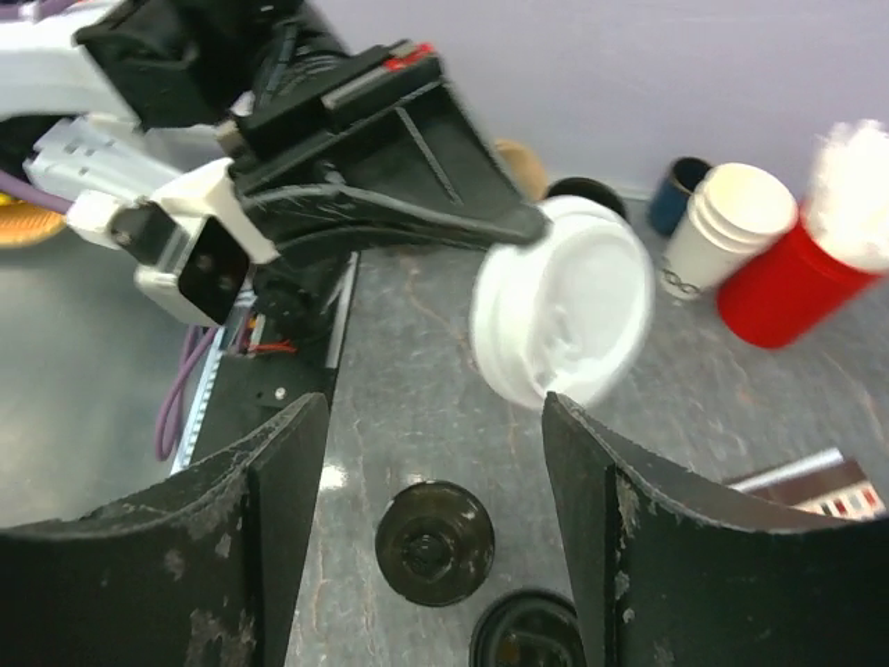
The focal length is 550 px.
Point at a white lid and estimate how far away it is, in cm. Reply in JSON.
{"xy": [563, 306], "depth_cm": 22.1}
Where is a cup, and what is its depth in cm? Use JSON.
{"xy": [686, 173], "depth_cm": 64.8}
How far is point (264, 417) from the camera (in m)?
0.521
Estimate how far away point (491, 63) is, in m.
0.637
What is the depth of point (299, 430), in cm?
12.2
